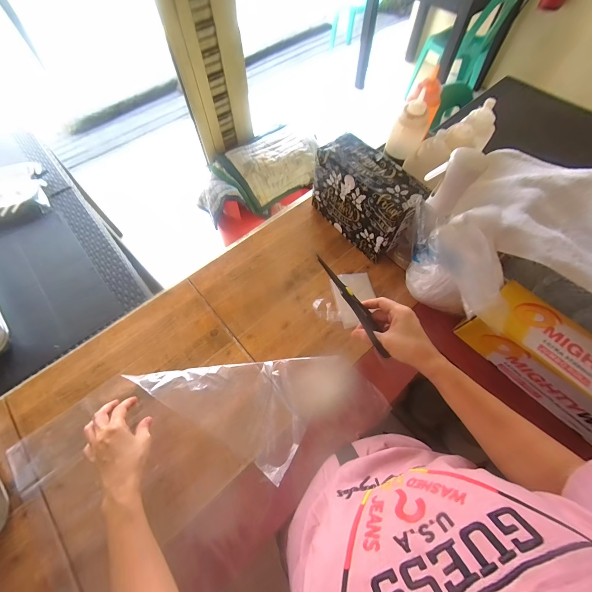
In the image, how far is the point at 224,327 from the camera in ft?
1.965

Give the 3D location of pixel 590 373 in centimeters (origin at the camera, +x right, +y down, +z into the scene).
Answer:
(48.1, 12.7, 45.6)

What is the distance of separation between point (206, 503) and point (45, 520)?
0.257 metres

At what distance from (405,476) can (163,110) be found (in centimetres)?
291.2

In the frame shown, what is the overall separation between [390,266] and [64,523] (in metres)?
0.768

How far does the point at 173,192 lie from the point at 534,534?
197.9 centimetres

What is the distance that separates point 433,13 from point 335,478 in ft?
9.376

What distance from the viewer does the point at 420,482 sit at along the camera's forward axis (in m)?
0.255

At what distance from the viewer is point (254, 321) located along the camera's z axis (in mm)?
610

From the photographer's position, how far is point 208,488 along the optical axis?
0.470m

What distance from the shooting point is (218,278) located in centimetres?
64.8

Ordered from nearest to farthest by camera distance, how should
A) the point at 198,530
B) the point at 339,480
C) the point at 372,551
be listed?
the point at 372,551, the point at 339,480, the point at 198,530

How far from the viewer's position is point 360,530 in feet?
0.756

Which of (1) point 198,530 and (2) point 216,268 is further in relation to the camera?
(2) point 216,268

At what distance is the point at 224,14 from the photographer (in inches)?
35.11

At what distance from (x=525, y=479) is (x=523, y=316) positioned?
282 millimetres

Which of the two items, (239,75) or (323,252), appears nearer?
(323,252)

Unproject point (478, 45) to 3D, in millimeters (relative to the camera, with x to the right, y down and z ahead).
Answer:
(1136, -1562, 1737)

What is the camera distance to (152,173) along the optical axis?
1.830 metres

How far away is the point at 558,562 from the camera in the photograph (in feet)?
0.557

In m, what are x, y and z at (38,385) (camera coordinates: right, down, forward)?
(-0.493, 0.172, 0.534)

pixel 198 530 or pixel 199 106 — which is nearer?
pixel 198 530

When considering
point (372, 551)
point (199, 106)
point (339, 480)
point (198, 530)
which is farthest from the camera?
point (199, 106)
